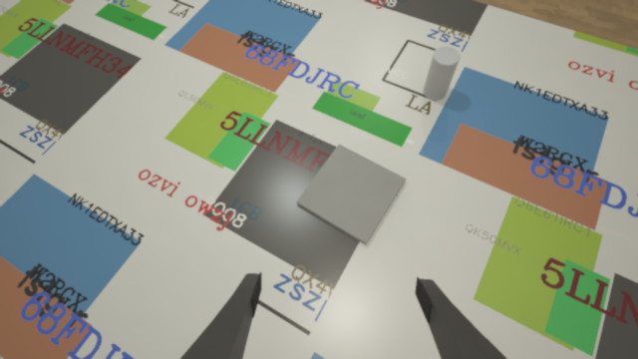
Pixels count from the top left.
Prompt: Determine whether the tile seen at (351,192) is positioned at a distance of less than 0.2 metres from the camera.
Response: No

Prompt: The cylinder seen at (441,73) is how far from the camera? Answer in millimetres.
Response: 389 millimetres

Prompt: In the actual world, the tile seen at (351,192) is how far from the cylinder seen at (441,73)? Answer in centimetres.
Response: 15.7 centimetres

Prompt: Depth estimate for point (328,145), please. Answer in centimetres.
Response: 40.7 centimetres

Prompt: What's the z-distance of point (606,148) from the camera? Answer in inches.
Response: 15.2 inches

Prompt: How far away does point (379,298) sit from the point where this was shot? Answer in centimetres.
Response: 33.0 centimetres

